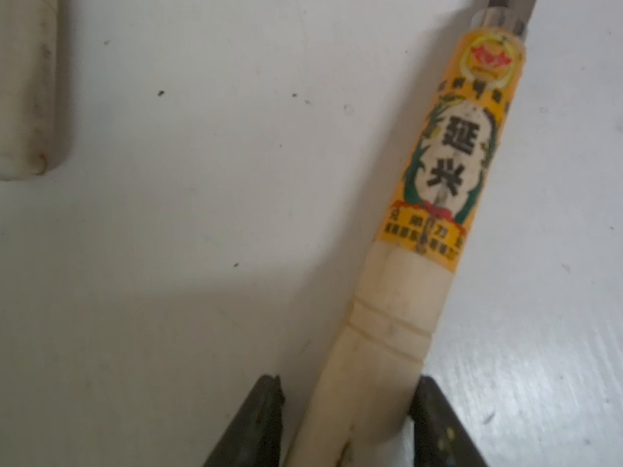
Move the end effector until it points at the labelled sickle seen at (442, 160) — how far in each direction, sideways and vertical in cm?

Right by 2.5 cm; up by 5.6 cm.

how much further forward from the jaw tips to the labelled sickle seen at (442, 160)
Give it in cm.

Roughly 2.2 cm.

